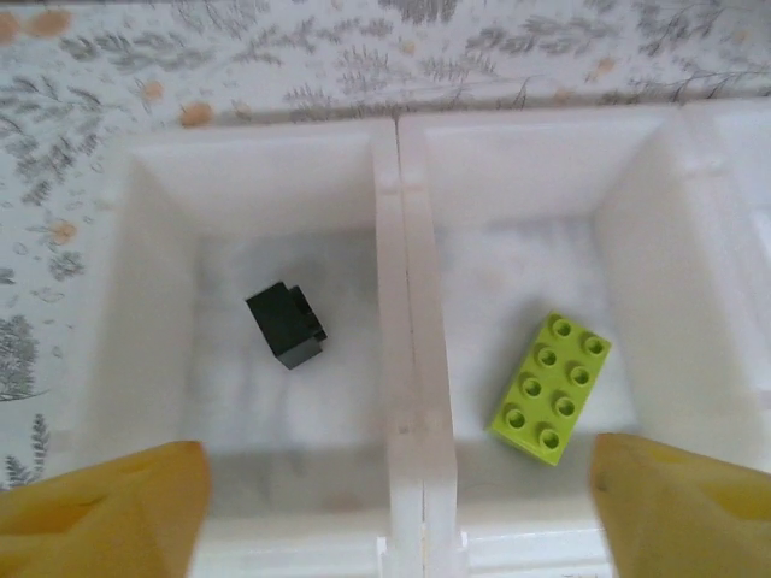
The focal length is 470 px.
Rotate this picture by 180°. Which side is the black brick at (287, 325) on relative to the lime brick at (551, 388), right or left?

right

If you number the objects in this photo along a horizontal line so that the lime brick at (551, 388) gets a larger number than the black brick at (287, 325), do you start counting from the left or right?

left

